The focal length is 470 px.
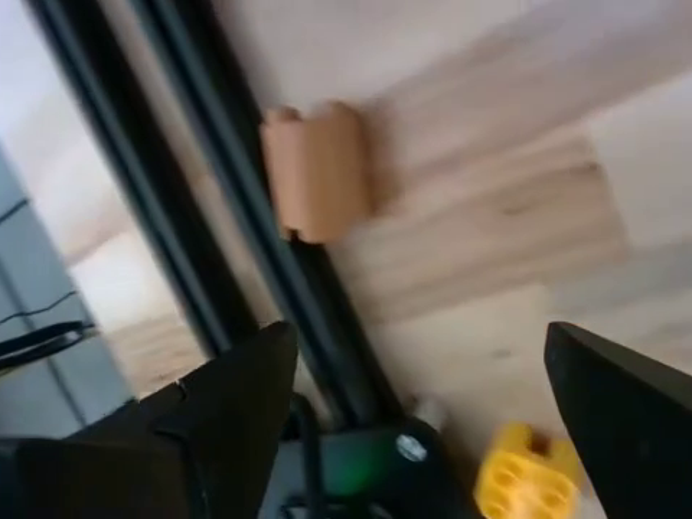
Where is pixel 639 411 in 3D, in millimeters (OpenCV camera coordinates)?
(47, 24, 70)

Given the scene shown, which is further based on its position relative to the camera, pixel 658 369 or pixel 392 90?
pixel 392 90

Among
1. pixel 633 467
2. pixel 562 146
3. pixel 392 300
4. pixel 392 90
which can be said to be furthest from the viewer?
pixel 392 300

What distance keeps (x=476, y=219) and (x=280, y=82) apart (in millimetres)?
89

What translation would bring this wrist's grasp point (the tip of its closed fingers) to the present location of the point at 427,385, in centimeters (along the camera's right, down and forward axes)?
(1.3, 3.1, 7.7)

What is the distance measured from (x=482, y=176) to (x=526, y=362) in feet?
0.22

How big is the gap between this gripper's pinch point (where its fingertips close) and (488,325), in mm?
65

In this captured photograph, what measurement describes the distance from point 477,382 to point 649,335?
0.203 feet

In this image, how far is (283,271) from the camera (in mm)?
186

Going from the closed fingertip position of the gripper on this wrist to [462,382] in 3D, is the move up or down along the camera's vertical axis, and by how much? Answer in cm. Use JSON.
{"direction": "down", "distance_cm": 2.8}

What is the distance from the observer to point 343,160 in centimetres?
15.5

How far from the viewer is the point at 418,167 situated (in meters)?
0.16

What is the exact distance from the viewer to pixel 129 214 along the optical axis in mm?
244

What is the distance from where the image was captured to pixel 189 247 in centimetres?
20.7

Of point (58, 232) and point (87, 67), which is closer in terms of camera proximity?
point (87, 67)

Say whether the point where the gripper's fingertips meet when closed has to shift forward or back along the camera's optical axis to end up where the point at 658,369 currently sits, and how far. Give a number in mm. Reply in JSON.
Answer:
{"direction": "back", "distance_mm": 33}

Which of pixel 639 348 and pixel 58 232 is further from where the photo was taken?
pixel 58 232

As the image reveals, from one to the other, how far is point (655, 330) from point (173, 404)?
0.14 m

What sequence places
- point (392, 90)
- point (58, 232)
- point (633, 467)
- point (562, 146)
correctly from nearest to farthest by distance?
point (633, 467)
point (562, 146)
point (392, 90)
point (58, 232)

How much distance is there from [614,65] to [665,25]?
1.4 centimetres

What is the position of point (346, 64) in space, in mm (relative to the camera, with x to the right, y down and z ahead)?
(1, -68, 163)

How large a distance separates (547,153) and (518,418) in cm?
9.7

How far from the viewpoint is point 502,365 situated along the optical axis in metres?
0.17

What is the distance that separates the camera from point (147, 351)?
274 millimetres

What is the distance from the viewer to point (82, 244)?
27.3cm

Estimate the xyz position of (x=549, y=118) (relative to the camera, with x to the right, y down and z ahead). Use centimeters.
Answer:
(6.1, -4.2, 13.4)

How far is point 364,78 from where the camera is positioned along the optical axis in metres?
0.16
